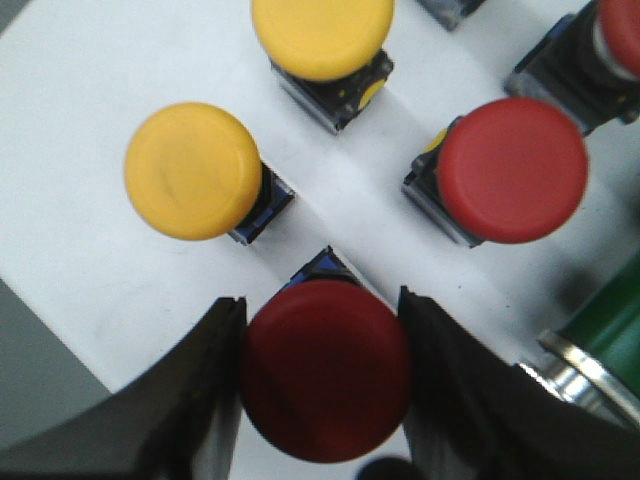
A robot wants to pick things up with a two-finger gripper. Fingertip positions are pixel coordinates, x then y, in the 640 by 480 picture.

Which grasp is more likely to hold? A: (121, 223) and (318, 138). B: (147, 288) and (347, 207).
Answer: A

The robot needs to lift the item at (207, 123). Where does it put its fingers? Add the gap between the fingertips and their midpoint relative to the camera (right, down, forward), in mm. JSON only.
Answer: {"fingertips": [[188, 267], [249, 93]], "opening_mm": 61, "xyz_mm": [-34, -12, 164]}

